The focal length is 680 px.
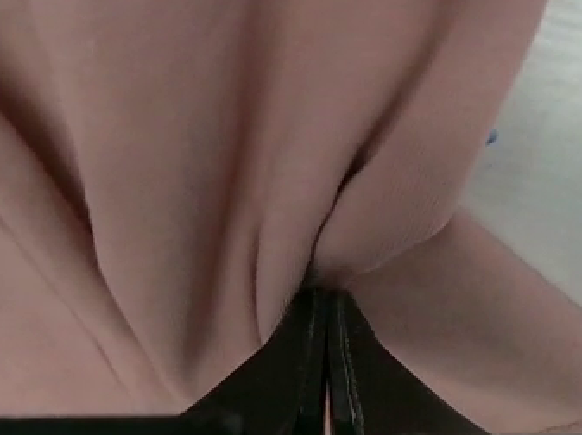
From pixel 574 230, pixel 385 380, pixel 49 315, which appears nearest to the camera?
pixel 385 380

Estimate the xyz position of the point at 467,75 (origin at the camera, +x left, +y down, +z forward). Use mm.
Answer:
(-32, -26, 122)

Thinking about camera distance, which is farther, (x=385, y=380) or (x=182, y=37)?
(x=182, y=37)

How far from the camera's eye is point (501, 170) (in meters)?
0.136

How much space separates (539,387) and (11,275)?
12.6cm

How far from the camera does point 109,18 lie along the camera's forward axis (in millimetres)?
125

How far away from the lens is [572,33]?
0.387 feet

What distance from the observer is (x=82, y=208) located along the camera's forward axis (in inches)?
5.94

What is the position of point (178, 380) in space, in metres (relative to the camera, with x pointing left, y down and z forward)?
(0.026, 0.038, 0.160)

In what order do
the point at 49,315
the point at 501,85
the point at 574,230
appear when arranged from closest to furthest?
the point at 501,85 < the point at 574,230 < the point at 49,315

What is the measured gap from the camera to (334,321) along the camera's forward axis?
0.120 meters

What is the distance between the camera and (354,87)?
0.412 ft

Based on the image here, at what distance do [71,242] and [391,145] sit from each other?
73 mm

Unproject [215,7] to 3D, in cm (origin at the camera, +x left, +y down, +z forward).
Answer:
(1.4, -3.8, 12.4)

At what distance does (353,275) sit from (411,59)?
0.047 metres

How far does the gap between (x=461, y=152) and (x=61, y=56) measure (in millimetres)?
78

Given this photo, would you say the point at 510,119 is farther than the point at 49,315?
No

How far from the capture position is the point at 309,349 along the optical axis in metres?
0.105

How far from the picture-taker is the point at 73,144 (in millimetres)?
142

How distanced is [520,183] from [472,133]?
19 millimetres

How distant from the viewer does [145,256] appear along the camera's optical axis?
144 mm
